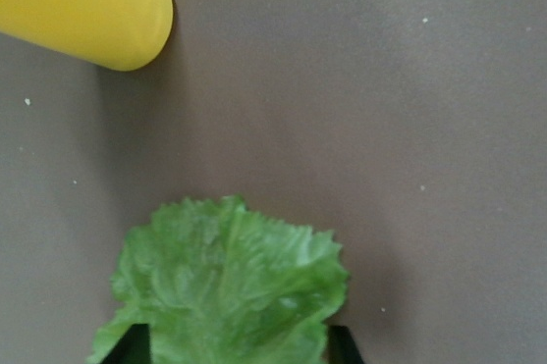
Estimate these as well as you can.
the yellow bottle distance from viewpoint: 128 mm
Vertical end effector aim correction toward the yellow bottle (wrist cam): up
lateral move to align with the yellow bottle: 45 mm to the left
